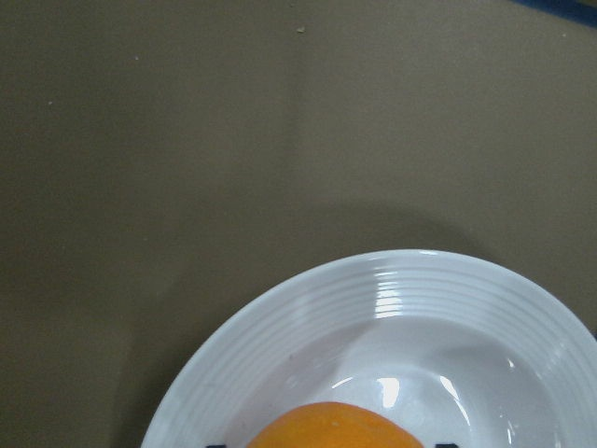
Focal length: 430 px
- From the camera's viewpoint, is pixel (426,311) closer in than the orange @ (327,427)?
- no
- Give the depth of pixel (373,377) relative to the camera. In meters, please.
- I'd say 0.203m.
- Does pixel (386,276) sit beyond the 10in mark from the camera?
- no
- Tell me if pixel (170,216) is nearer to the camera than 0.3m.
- yes
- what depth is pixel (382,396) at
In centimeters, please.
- The camera is 20.6cm from pixel (382,396).
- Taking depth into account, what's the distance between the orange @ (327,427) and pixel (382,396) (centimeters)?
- Roughly 6.9cm in a straight line.
